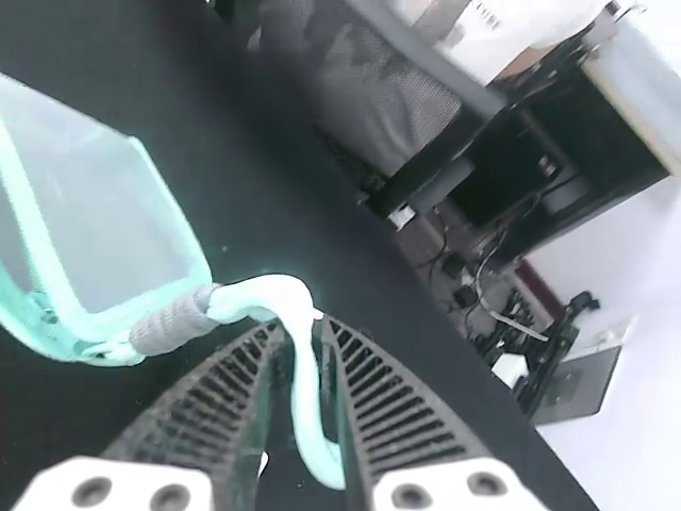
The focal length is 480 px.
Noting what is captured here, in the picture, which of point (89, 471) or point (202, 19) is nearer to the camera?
point (89, 471)

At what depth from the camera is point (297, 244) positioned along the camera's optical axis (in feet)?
1.532

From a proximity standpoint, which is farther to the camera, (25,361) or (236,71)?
(236,71)

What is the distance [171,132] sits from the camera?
45.1cm

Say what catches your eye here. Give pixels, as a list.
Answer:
- mint strap (267, 297)

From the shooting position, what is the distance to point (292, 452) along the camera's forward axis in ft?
1.259

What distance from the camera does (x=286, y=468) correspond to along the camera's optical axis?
37.7cm

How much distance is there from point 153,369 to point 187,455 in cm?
30.8

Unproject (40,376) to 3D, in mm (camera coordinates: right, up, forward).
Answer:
(-213, -82, 326)

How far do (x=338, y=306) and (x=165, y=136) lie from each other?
0.740 feet

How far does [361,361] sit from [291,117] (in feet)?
1.505

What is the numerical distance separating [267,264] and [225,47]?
25.6cm

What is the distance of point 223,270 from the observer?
41.9cm

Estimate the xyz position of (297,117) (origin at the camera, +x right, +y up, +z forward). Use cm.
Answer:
(-6.4, 15.4, 53.4)

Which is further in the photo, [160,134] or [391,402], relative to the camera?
[160,134]

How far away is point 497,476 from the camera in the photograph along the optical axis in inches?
2.97

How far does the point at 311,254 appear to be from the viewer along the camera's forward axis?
1.539 feet

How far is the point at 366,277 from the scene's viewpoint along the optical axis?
0.491 meters
